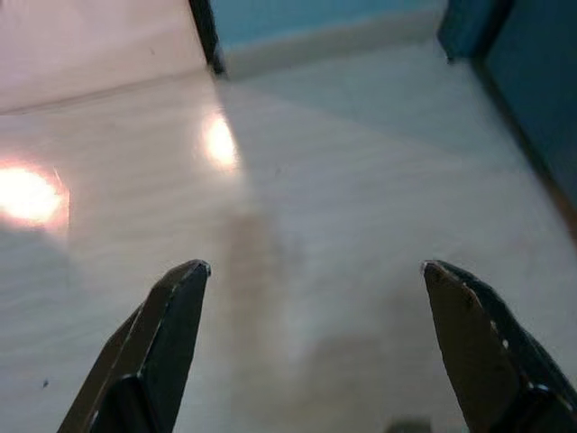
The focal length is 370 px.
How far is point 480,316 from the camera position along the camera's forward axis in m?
0.079

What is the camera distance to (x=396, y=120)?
757 mm

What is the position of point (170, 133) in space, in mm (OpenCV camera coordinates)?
(-245, -170, 751)

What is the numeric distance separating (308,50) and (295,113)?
134 mm

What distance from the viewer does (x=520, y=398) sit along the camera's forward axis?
6.5cm

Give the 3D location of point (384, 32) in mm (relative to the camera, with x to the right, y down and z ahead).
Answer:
(198, -388, 768)

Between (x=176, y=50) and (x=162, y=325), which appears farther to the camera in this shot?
(x=176, y=50)

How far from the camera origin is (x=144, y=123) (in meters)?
0.768

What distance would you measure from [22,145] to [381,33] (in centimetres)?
79.2

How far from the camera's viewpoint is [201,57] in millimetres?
830

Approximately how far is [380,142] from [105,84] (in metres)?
0.629

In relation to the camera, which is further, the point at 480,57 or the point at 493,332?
the point at 480,57

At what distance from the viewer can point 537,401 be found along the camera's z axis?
6.4 centimetres

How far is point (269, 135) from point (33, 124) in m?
0.515

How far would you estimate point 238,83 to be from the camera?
0.805 metres

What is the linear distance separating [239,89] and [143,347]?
795 millimetres

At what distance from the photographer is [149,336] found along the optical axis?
72mm

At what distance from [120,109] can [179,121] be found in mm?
144

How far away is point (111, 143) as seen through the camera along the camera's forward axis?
752 mm

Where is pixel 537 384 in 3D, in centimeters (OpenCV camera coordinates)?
(4.3, 3.0, 6.4)

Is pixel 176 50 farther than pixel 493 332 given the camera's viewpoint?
Yes
